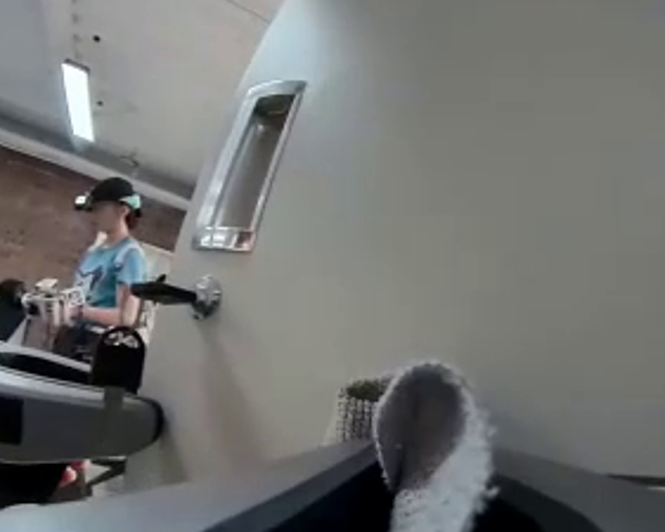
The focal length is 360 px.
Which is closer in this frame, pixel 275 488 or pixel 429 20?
pixel 275 488

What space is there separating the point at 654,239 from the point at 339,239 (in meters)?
0.122

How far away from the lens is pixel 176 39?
2227 millimetres

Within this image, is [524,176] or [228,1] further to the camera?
[228,1]

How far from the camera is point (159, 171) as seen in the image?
13.878 ft

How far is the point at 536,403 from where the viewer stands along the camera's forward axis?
0.097 metres

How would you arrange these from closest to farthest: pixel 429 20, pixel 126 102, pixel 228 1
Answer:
pixel 429 20 < pixel 228 1 < pixel 126 102

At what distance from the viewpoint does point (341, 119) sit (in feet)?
0.571

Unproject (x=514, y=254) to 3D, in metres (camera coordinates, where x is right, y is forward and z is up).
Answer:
(0.064, 0.115, 0.004)

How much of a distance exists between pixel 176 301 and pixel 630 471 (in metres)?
0.189

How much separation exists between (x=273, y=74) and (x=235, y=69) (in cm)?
266.9

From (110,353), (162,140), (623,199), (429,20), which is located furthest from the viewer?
(162,140)

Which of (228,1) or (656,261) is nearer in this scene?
(656,261)

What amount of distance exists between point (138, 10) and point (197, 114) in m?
1.094

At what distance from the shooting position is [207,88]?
2696 mm

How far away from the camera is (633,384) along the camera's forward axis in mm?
84

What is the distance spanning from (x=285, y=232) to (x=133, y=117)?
3856mm

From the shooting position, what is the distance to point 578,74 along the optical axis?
12.3cm

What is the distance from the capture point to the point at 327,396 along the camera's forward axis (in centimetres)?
13.2

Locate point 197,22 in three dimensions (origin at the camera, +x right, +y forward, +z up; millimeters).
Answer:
(-931, 2060, 1539)

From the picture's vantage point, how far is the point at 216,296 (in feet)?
0.563

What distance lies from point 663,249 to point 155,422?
0.222m

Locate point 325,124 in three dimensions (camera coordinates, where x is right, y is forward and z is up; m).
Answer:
(-0.005, 0.178, 0.072)
